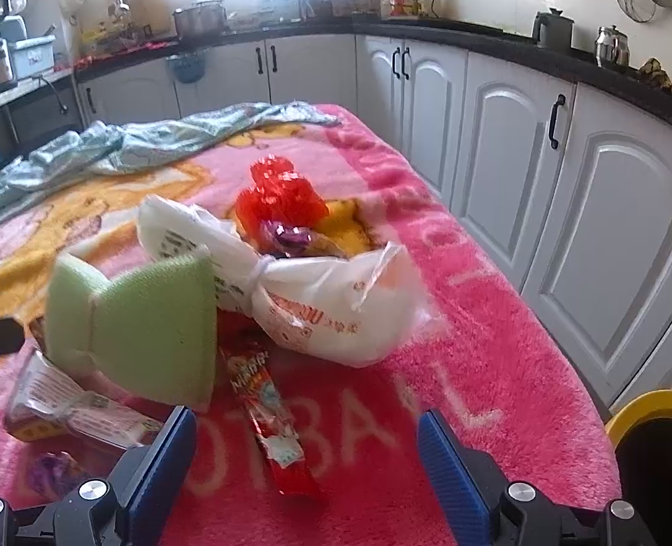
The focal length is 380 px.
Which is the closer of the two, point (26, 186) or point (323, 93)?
point (26, 186)

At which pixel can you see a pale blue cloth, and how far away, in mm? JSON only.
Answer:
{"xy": [112, 148], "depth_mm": 545}

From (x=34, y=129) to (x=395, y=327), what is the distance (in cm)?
188.7

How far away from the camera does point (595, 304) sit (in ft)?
2.29

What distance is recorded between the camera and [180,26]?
4.424 feet

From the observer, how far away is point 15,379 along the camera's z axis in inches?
8.01

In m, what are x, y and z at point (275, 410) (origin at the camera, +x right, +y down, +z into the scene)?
(-0.030, 0.069, 0.180)

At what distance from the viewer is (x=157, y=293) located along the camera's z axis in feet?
0.60

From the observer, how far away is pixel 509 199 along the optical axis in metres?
0.94

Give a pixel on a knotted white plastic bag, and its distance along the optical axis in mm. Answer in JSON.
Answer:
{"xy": [310, 295], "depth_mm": 188}

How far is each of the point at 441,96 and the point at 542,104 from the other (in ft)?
1.47

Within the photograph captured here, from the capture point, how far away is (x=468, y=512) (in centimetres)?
7.4

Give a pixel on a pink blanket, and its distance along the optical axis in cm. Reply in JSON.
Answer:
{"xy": [371, 506], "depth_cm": 15.5}

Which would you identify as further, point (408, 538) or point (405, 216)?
point (405, 216)

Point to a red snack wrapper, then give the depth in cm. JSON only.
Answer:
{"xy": [275, 426], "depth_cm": 17.3}

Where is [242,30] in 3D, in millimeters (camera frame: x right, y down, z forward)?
(-405, -1157, 1488)

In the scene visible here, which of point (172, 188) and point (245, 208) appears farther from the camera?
point (172, 188)

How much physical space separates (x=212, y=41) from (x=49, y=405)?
168.9 centimetres

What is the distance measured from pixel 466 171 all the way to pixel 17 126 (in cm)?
188.0

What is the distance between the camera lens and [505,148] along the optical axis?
89.9 centimetres

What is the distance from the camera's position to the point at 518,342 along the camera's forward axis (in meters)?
0.24
